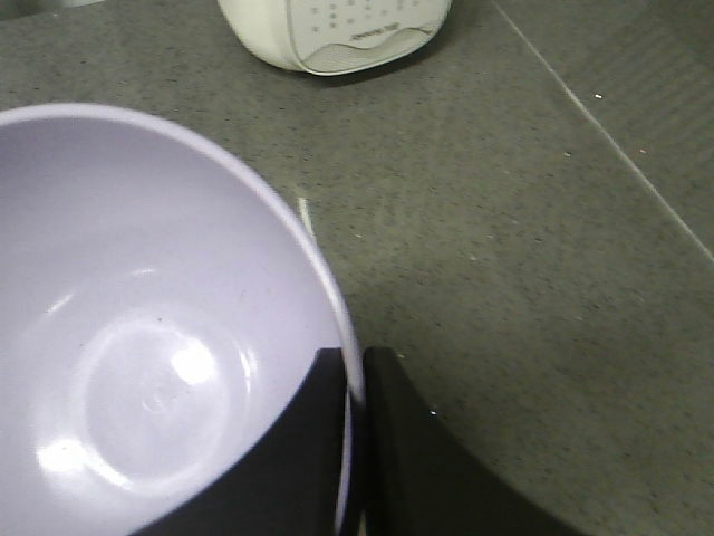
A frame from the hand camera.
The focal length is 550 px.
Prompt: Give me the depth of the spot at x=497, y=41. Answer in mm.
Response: 575

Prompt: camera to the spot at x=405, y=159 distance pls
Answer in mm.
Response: 486

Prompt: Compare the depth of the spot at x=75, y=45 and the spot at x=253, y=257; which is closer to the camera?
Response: spot at x=253, y=257

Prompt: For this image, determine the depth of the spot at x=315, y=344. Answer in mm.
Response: 148

